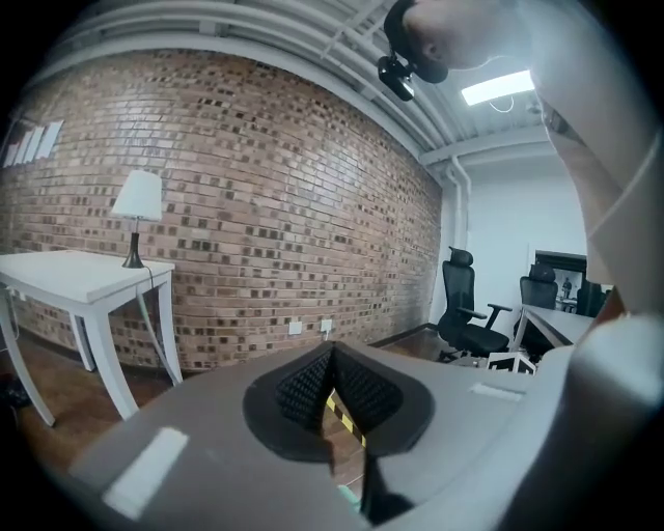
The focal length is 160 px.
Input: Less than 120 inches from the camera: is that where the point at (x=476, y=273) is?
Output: Yes
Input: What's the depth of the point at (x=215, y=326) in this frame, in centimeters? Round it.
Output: 75 centimeters
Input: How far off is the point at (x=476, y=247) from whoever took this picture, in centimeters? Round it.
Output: 167 centimeters
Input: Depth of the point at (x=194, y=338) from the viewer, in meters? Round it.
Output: 0.68 meters
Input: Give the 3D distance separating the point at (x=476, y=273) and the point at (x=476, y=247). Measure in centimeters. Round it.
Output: 35 centimeters
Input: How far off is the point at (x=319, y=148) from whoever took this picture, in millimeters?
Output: 982 millimeters
